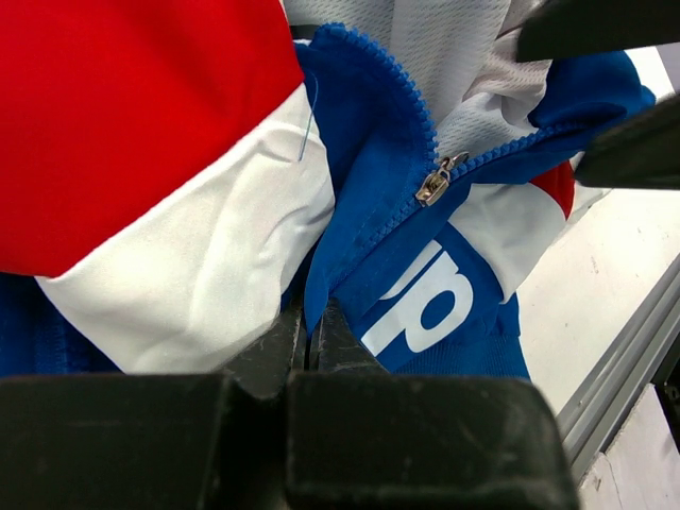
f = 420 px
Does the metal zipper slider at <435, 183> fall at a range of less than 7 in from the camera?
yes
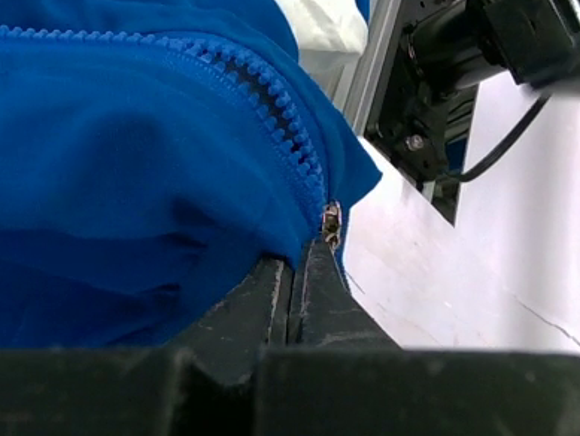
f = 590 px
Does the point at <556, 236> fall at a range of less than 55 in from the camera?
yes
